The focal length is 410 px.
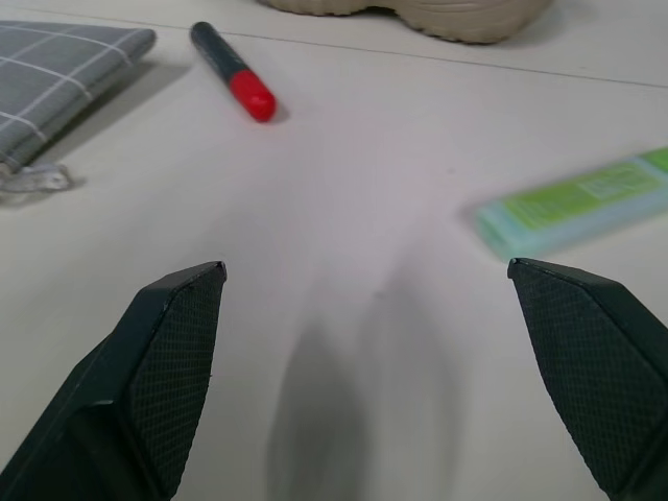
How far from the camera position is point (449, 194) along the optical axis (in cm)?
17.0

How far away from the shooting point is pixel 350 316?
0.132m

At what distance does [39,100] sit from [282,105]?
4.70 inches

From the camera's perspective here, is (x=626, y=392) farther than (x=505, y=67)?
No

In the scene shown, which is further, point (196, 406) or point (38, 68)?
point (38, 68)

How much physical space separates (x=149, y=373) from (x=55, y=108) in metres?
0.199

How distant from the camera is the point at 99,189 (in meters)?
0.176

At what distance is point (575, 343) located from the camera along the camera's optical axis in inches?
2.96

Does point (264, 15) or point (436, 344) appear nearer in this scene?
point (436, 344)

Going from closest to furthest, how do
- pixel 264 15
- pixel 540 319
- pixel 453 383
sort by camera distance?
1. pixel 540 319
2. pixel 453 383
3. pixel 264 15

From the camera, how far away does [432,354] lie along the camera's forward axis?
123 mm

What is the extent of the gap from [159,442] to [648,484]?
73 mm

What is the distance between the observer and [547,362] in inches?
3.36

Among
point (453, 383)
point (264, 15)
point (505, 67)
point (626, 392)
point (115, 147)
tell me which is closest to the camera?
point (626, 392)

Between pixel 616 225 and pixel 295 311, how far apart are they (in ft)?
0.397

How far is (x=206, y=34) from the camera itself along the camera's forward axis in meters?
0.259

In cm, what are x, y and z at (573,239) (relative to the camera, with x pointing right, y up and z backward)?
(8.7, 0.3, -14.6)

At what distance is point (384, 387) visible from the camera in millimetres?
117

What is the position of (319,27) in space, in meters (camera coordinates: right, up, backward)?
(-0.007, 0.168, -0.313)

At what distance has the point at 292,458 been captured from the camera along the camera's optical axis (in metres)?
0.104

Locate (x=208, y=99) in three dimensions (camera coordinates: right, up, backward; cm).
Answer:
(-6.8, 8.5, -23.5)

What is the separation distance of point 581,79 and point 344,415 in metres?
0.242

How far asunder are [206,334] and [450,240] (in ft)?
0.327
